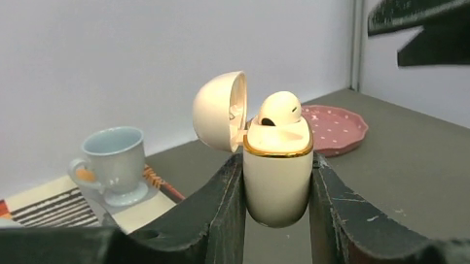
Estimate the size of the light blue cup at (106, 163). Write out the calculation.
Actual size ≈ 11.0 cm
Opposite edges: (104, 130), (109, 203)
Size in pixels = √((109 - 104)² + (203 - 130)²) = 73 px
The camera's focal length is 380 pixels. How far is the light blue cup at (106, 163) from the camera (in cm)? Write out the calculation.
Distance from the camera = focal length · actual size / size in pixels = 380 · 11.0 / 73 = 57.3 cm
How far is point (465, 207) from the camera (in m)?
0.533
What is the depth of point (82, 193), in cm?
57.9
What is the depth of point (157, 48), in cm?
68.3
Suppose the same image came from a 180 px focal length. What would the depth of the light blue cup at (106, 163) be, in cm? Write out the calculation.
Distance from the camera = focal length · actual size / size in pixels = 180 · 11.0 / 73 = 27.1 cm
